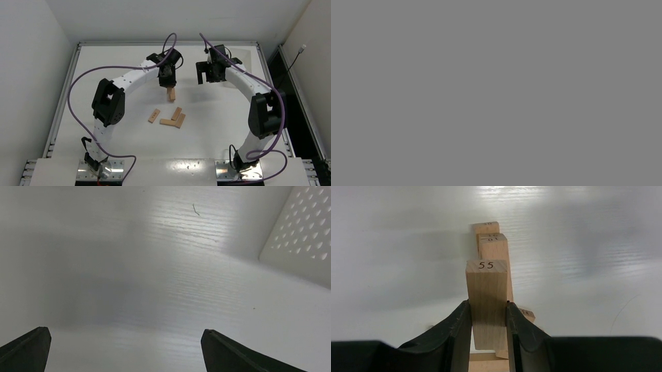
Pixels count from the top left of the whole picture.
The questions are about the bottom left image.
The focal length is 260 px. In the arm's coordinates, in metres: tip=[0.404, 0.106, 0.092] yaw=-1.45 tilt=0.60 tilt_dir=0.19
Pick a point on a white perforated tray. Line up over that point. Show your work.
White perforated tray: pixel (309, 214)
Going straight down, the gripper lands at: (129, 291)
Gap right in the image ≈ 0.130 m
Gap up in the image ≈ 0.069 m
Image right, in the arm's axes = (cos(yaw), sin(yaw)) = (cos(-1.45), sin(-1.45)) = (0.121, -0.993)
Image up, in the arm's axes = (-sin(yaw), cos(yaw)) = (0.993, 0.121)
Move = gap right × image right + gap up × image up = 0.130 × (0.121, -0.993) + 0.069 × (0.993, 0.121) = (0.084, -0.121) m
Goal = tip + move = (0.404, 0.106) + (0.084, -0.121) = (0.488, -0.015) m
Length of the move = √(0.084² + (-0.121)²) = 0.147 m
Lined up already (within 0.02 m)? 0.147 ≥ 0.02, so no
